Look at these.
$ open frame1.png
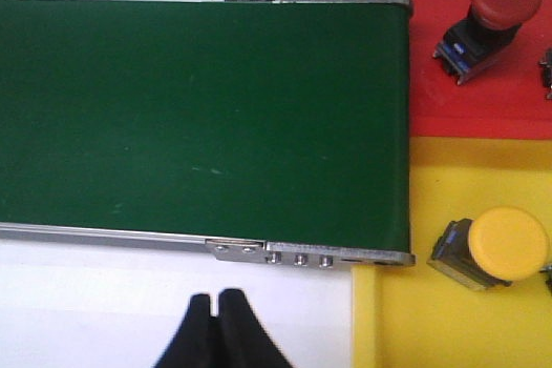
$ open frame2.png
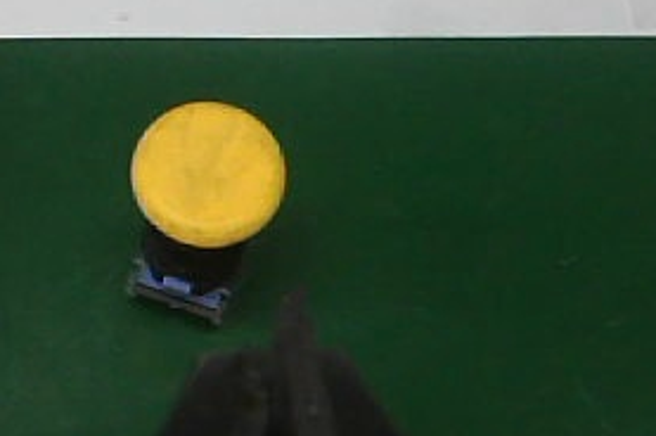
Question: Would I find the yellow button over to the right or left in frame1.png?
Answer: Right.

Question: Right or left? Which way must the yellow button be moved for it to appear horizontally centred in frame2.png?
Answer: Right.

